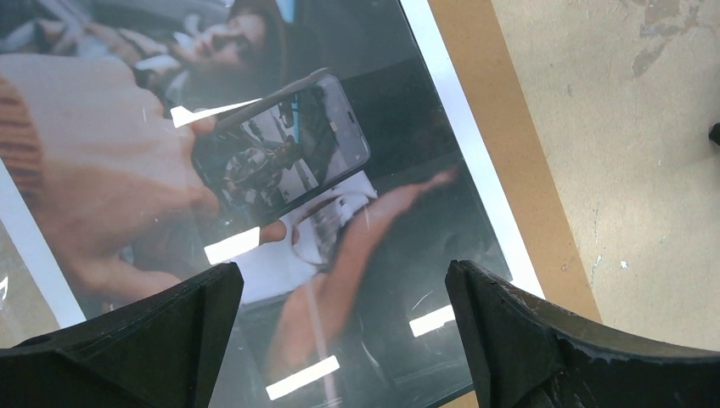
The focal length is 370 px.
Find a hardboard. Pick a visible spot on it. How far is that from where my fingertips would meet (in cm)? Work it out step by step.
Where the fingertips would meet: at (346, 269), depth: about 14.8 cm
Hardboard: at (466, 19), depth: about 24.5 cm
Forward = object depth - fingertip depth = 24.5 - 14.8 = 9.7 cm
Right of the fingertips: about 7.6 cm
Down from the fingertips: about -15.2 cm
Total distance = sqrt(forward^2 + right^2 + down^2) = sqrt(9.7^2 + 7.6^2 + (-15.2)^2) = 19.6 cm
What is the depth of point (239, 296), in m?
0.146
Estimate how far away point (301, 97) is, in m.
0.235
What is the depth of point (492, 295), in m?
0.110
